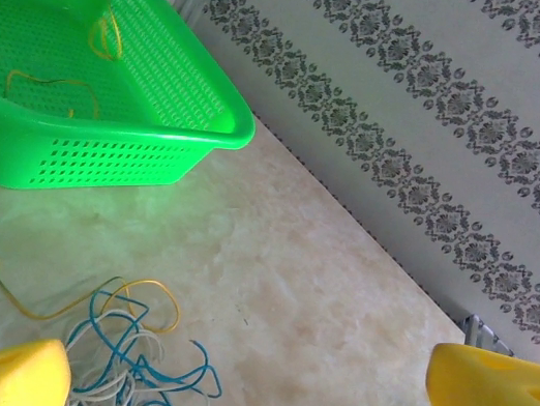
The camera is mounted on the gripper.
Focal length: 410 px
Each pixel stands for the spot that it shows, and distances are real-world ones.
**Question:** Estimate the distance that separates point 351,320 and point 217,90.
**Answer:** roughly 28.1 cm

**Question:** Which sits in front relative to the camera, point 217,90 or point 449,251?
**Answer:** Pretty sure it's point 217,90.

**Question:** What's the distance from my viewpoint to point 351,320?
**Answer:** I'd estimate 44.3 cm.

**Question:** Could you figure out which of point 474,135 and point 121,253 is farther away?
**Answer:** Point 474,135, I'd say.

**Question:** Find out if point 462,390 is farther than 10 cm from the camera
Write 1 for yes and 0 for no.
**Answer:** 0

**Question:** Need depth of point 219,317 from the camera.
**Answer:** Looks like 33.4 cm.

